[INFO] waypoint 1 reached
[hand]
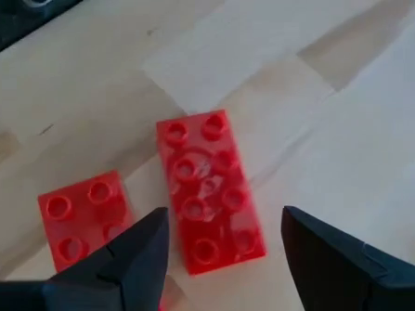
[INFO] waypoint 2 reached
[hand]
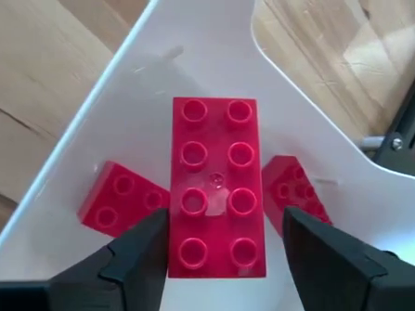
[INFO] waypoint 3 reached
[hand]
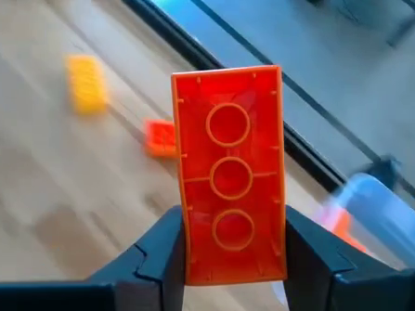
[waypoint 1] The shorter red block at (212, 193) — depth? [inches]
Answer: 4.7
